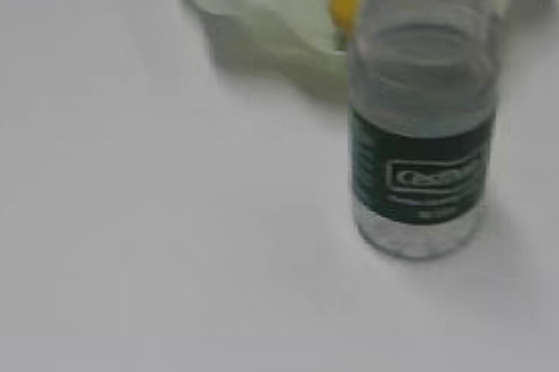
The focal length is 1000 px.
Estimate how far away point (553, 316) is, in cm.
42.7
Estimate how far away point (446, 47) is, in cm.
36.2
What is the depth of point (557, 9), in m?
0.557
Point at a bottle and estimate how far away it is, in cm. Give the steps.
Location: (421, 57)
Opposite edges: (348, 55), (497, 55)
Apparent span = 497 - 348 = 149 px
True span ≈ 5.6 cm
Depth = focal length * true span / apparent span = 1000 * 5.6 / 149 = 37.6 cm
